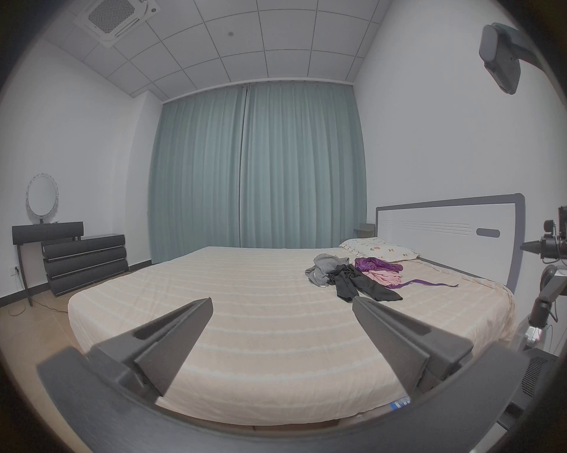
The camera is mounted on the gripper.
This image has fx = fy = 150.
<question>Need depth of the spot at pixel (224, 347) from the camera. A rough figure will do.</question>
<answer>32 cm</answer>
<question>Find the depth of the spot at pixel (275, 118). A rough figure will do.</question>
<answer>187 cm</answer>
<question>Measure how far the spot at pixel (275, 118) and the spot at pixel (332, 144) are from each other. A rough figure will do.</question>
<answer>87 cm</answer>
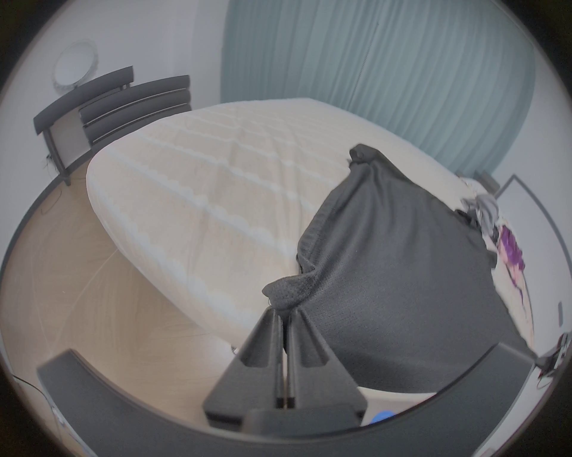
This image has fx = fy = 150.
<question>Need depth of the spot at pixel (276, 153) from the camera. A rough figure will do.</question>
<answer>26 cm</answer>
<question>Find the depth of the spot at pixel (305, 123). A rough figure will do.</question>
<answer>44 cm</answer>
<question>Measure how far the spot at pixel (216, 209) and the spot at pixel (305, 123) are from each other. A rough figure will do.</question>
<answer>44 cm</answer>
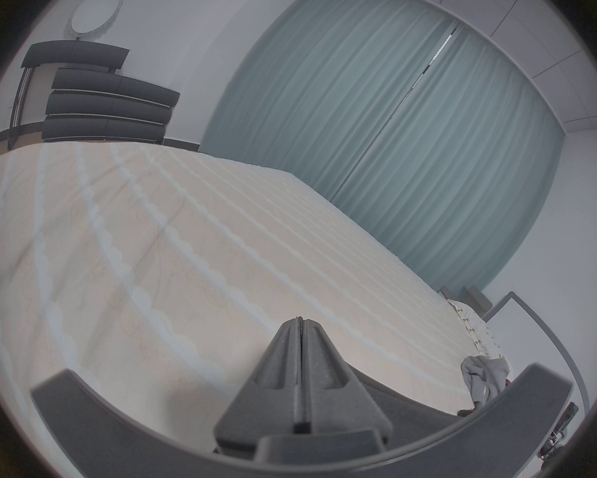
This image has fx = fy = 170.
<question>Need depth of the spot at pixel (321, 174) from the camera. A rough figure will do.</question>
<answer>132 cm</answer>
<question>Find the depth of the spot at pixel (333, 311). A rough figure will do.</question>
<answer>24 cm</answer>
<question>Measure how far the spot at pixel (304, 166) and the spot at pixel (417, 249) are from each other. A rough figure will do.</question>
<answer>118 cm</answer>
